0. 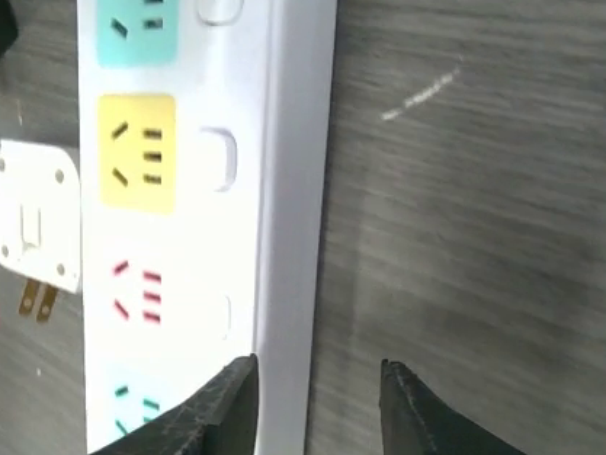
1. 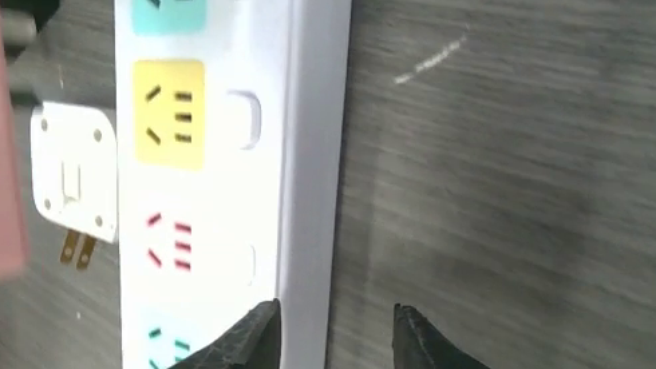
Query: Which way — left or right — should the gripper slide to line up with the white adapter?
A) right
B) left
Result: B
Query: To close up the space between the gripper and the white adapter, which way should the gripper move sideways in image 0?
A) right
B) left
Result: B
